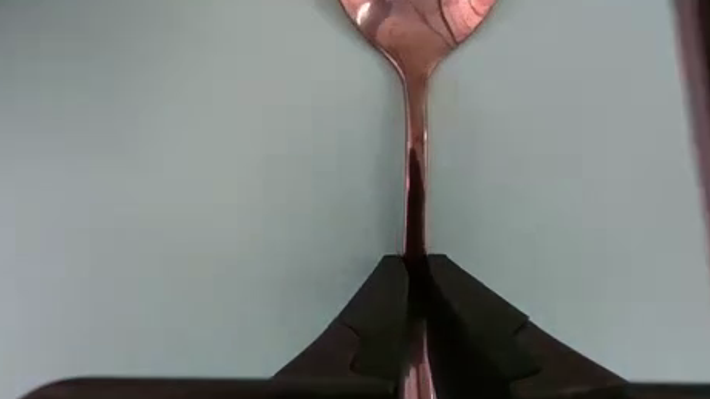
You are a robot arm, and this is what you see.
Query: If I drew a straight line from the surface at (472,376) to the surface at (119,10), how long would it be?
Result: ~0.093 m
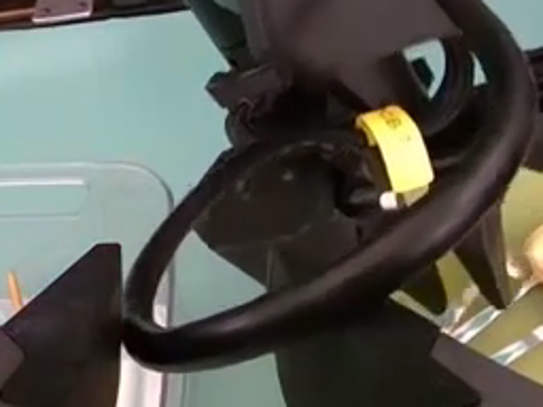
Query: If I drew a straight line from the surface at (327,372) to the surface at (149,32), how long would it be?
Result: ~0.476 m
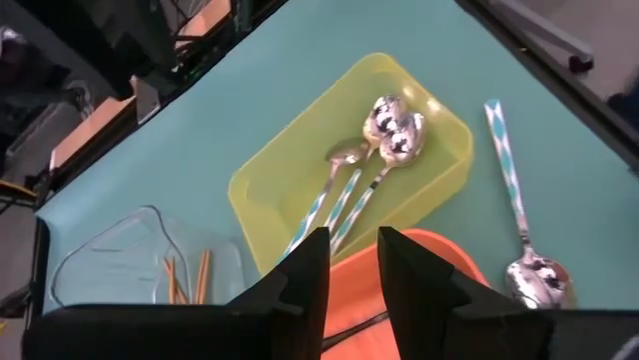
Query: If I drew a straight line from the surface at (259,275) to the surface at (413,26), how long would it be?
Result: ~0.303 m
